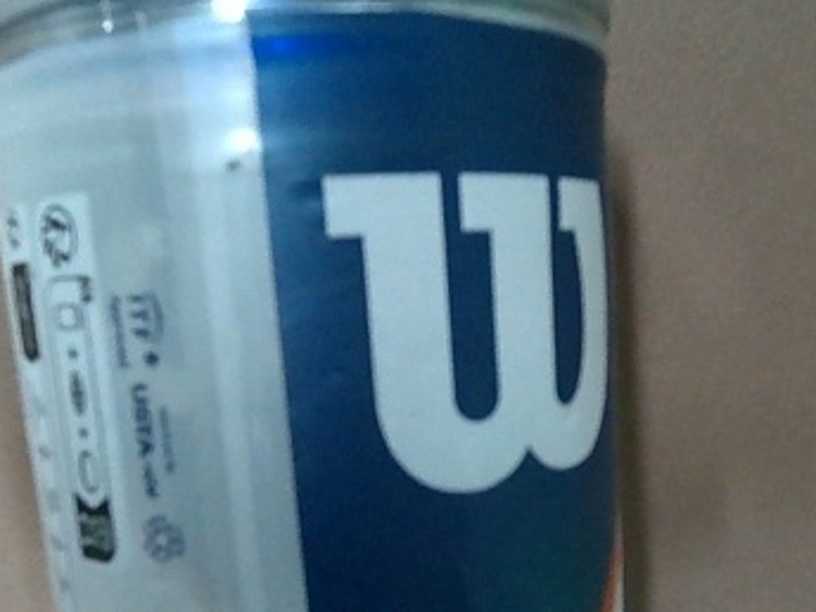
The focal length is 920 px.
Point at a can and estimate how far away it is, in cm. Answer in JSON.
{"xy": [300, 169], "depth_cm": 8.3}
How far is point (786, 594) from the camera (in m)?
0.164
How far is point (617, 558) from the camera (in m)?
0.115
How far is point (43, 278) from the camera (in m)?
0.091
